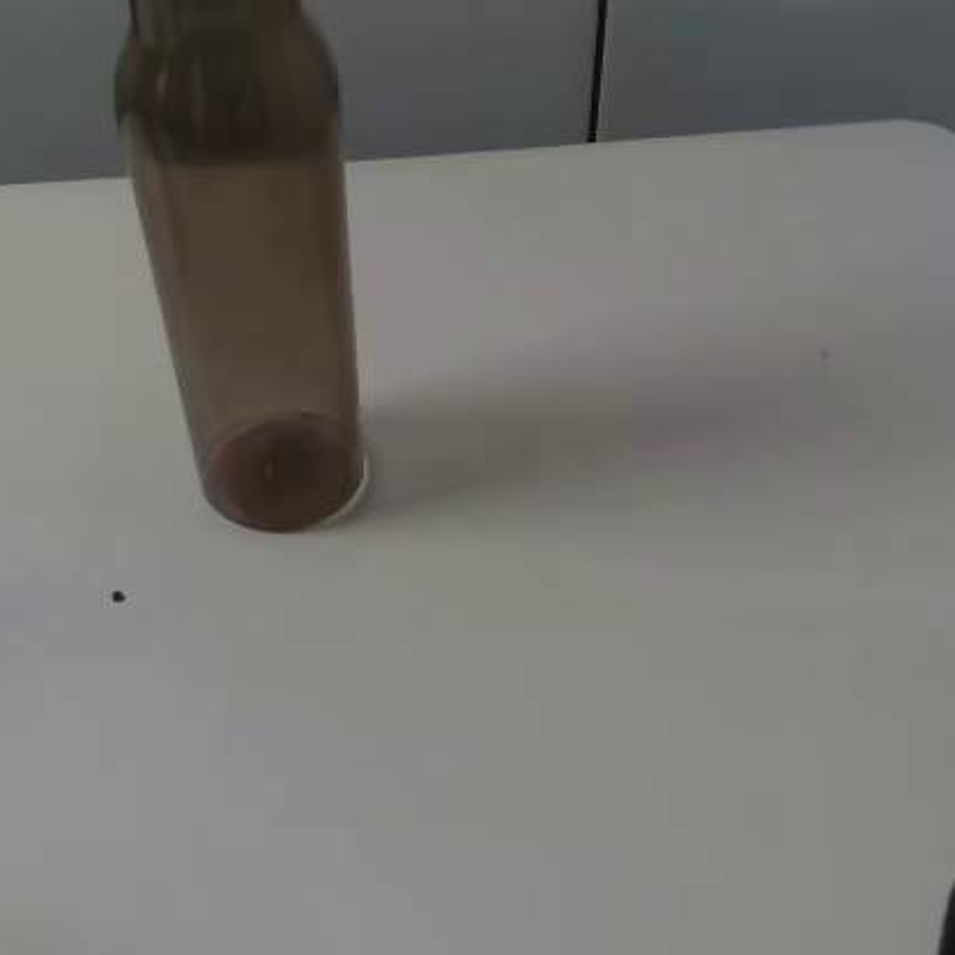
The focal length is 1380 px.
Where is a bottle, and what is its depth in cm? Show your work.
Pixel: (240, 265)
Edges: (153, 271), (348, 256)
Size in pixels = sqrt((348 - 153)^2 + (271 - 256)^2) = 196 px
True size ≈ 6.0 cm
Distance from the camera = focal length * true size / size in pixels = 1380 * 6.0 / 196 = 42.2 cm
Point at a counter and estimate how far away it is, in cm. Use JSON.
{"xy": [638, 691], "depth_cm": 43.5}
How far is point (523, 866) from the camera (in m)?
0.40
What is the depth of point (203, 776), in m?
0.43
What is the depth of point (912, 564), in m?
0.46
